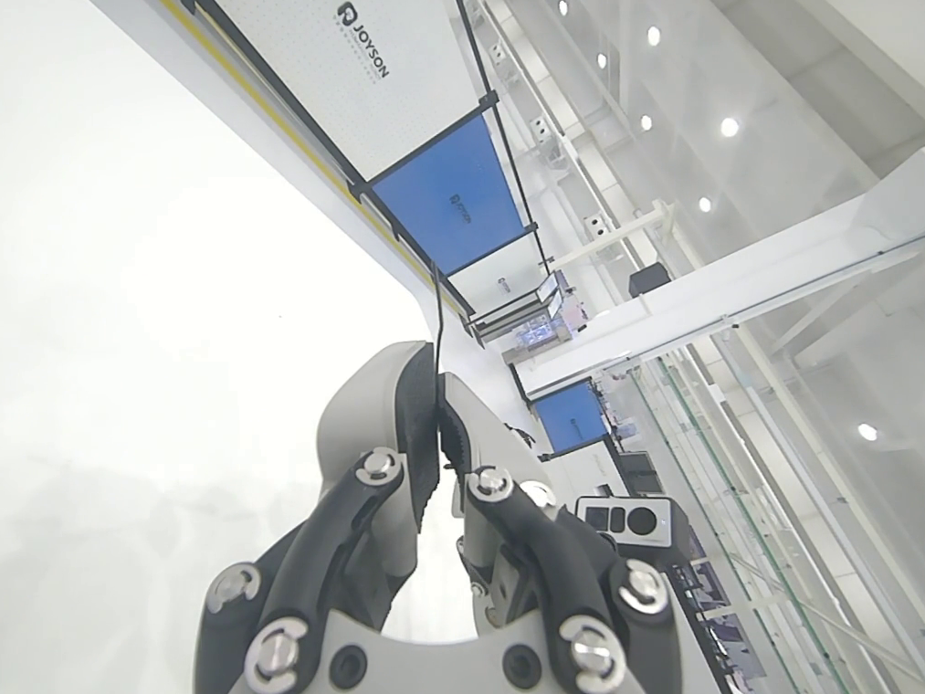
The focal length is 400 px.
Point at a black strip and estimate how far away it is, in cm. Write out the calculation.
Position in the image: (488, 100)
Opposite edges: (363, 190), (496, 95)
Apparent size = sqrt((496 - 363)^2 + (190 - 95)^2) = 163 px
True size ≈ 75.1 cm
Depth = focal length * true size / apparent size = 400 * 75.1 / 163 = 184.3 cm
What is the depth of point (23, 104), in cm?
20.7
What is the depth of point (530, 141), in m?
4.594
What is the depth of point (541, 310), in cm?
322.2
